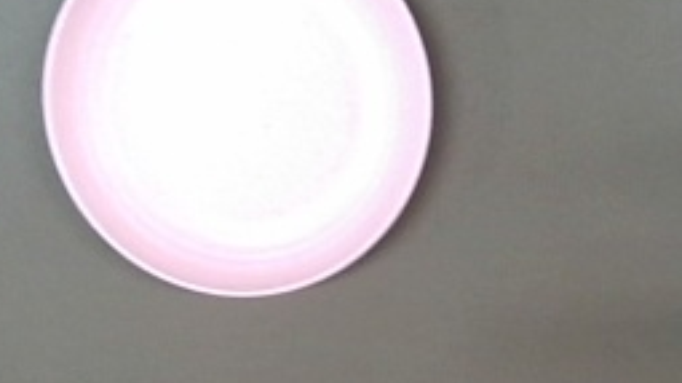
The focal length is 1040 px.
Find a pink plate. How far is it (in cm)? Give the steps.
Pixel: (239, 97)
Opposite edges: (41, 99), (431, 99)
Span in pixels = 431 - 41 = 390 px
Real span ≈ 20.1 cm
Depth = focal length × real span / span in pixels = 1040 × 20.1 / 390 = 53.6 cm
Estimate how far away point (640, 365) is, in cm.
58.0
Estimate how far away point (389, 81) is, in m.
0.539
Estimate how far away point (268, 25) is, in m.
0.537
